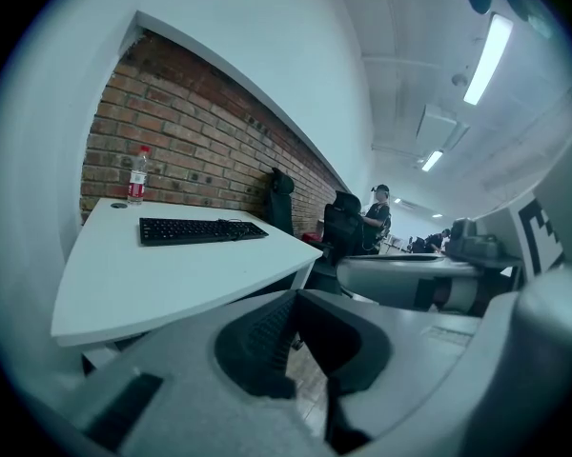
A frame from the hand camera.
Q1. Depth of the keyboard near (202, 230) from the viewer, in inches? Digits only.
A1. 16.3

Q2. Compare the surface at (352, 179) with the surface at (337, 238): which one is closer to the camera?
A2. surface at (337, 238)

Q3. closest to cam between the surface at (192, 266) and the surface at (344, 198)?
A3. surface at (192, 266)

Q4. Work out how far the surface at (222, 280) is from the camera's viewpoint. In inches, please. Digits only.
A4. 11.4

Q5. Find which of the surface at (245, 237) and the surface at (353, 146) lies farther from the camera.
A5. surface at (353, 146)

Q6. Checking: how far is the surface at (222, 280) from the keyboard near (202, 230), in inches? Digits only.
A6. 7.9

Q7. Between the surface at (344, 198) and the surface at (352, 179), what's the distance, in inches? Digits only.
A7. 54.4

